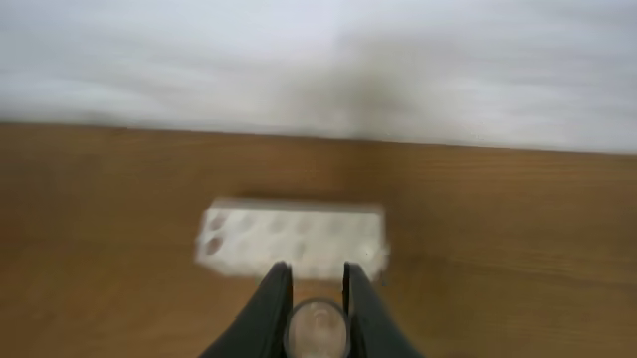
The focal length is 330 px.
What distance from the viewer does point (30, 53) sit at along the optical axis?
382mm

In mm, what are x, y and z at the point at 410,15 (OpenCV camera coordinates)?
(83, -148, 286)

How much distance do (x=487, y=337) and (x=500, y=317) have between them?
0.03 meters

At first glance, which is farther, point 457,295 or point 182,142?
point 182,142

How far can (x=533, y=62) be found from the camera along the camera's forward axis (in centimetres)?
31.9

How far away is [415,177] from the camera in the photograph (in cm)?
42.9

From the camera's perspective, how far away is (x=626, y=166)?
420 millimetres

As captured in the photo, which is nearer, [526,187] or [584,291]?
[584,291]

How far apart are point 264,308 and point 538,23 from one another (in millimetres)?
335

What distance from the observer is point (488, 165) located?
0.43m

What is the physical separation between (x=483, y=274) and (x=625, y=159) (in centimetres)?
25.8

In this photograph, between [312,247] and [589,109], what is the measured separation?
0.36 meters

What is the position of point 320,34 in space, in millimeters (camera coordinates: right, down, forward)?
(4, -144, 315)

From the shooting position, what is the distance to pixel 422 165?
0.44 meters

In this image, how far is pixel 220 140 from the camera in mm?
469

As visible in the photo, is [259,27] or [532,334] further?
[532,334]

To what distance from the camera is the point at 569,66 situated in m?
0.32
